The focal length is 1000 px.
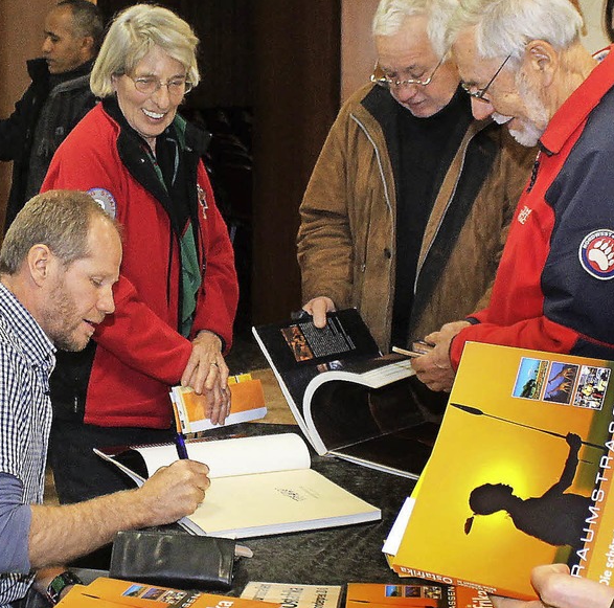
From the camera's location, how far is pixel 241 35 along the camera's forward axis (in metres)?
6.77

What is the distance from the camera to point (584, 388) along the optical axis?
1258 millimetres

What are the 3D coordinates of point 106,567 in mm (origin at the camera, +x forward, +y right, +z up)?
(2028, -409, -537)

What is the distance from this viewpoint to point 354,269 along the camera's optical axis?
283 cm

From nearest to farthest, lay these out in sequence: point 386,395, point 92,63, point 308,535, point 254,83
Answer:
point 308,535 < point 386,395 < point 92,63 < point 254,83

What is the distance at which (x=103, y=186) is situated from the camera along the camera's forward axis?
2425 mm

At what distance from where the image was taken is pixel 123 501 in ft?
5.86

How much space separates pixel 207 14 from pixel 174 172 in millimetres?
4365

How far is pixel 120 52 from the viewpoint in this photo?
253 cm

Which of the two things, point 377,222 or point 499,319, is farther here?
point 377,222

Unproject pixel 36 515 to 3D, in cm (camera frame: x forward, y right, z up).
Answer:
(168, -46, -36)

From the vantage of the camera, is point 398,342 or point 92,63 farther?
point 92,63

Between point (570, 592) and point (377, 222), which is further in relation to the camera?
point (377, 222)

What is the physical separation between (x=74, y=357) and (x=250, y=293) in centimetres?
445

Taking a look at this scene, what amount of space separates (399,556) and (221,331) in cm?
159

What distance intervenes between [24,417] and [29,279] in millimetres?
277

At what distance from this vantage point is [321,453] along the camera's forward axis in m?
2.24

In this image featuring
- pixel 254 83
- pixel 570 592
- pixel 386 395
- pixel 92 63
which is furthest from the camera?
pixel 254 83

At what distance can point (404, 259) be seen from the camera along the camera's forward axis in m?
2.75

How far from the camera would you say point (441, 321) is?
2692mm

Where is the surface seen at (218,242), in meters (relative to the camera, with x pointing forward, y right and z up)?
(2.86, -0.26, 0.18)

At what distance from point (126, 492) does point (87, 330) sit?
0.37m

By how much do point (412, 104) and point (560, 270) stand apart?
1.03m
